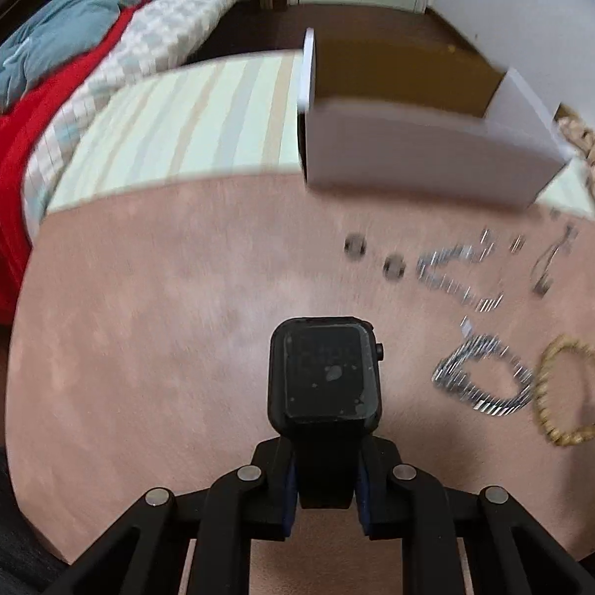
If a marble started at the cardboard box at (389, 116) and rolled straight toward the right edge of the photo, would it cross the photo's centre line?
no

Assuming grippers parked at each side edge of the image and the closer one picks things up, will the left gripper pick up the cardboard box at (389, 116)?
no

